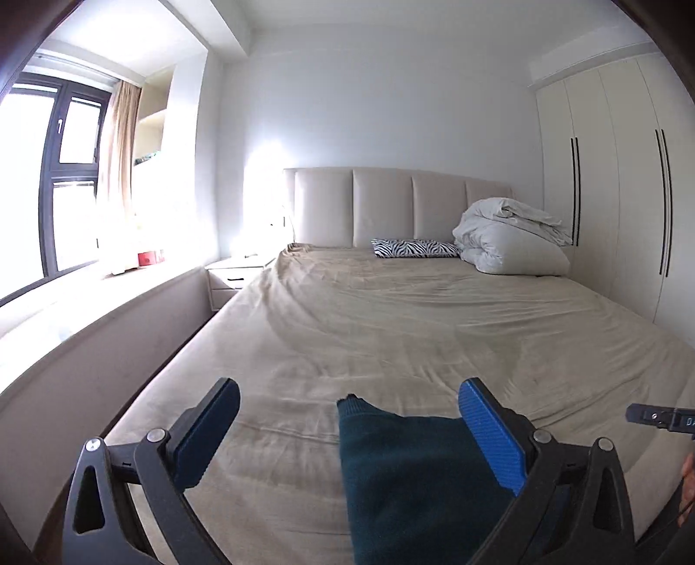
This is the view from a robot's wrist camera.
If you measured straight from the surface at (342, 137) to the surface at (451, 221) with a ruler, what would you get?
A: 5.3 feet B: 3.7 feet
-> B
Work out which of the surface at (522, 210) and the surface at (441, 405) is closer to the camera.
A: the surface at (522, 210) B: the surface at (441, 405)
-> B
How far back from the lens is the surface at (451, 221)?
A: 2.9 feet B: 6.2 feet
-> B
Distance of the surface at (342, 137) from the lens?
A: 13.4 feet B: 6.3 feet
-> B
